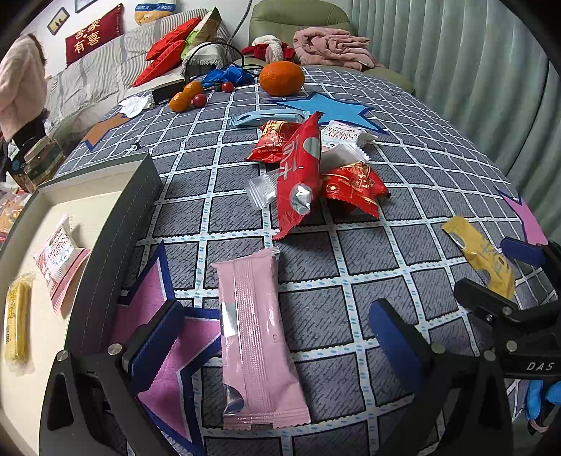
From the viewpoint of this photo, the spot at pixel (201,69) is eighty-two centimetres away.
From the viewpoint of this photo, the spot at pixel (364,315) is eleven centimetres away.
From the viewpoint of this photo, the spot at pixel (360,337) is ten centimetres away.
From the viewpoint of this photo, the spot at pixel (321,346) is ten centimetres away.
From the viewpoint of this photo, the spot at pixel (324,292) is twelve centimetres away.
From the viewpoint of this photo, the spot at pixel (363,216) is fifteen centimetres away.
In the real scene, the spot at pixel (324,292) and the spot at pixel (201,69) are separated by one hundred fifteen centimetres, point to point.
